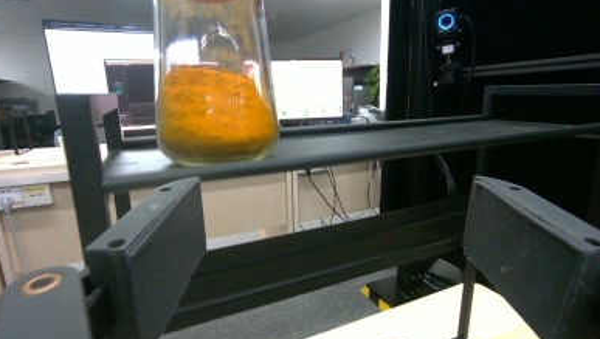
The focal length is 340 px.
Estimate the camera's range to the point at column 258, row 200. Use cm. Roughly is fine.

about 130cm

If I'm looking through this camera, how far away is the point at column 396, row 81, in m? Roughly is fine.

about 1.22m

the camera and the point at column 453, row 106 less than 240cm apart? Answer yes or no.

yes

